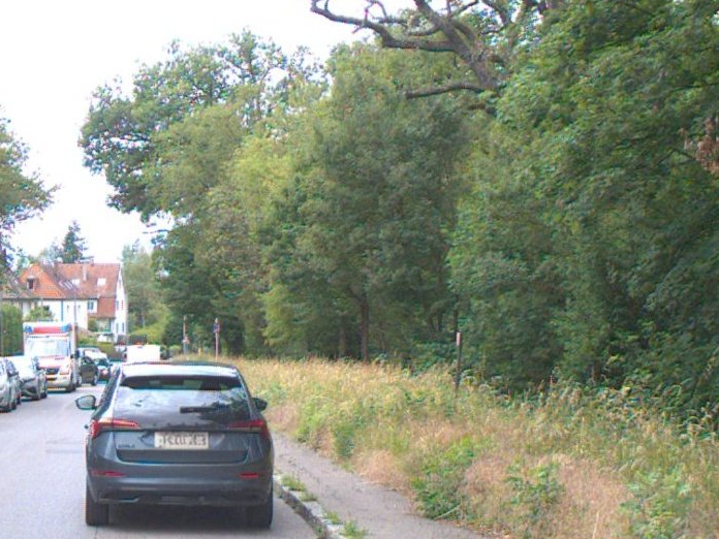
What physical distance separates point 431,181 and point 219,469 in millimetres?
28412

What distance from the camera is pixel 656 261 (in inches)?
1001

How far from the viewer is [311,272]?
169 ft

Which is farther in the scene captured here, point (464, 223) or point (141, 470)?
point (464, 223)

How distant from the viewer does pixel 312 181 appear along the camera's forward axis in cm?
4322

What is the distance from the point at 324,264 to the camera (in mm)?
43683

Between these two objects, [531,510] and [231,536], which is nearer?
[531,510]

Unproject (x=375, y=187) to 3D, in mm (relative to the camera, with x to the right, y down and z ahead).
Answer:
(382, -1988, 43194)

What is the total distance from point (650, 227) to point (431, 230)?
14.3 m

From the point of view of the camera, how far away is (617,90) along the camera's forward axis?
2285 cm

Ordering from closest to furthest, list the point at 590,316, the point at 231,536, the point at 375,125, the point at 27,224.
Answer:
the point at 231,536, the point at 590,316, the point at 375,125, the point at 27,224

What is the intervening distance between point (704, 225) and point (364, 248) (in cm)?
1828

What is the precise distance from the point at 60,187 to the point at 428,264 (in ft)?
49.5

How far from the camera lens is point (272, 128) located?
76768 millimetres

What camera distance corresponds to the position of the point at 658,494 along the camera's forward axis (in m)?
11.4

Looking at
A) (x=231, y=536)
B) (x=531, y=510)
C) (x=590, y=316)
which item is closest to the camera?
(x=531, y=510)

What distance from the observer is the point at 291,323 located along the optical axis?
224 feet

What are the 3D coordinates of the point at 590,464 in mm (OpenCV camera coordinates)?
(1856, 1503, 13748)

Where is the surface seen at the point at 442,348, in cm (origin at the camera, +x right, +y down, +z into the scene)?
(198, 184, 4095)

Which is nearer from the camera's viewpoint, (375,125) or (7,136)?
(375,125)

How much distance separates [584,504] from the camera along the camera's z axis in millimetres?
12030

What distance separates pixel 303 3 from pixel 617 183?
19177 millimetres

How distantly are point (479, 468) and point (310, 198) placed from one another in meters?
29.4
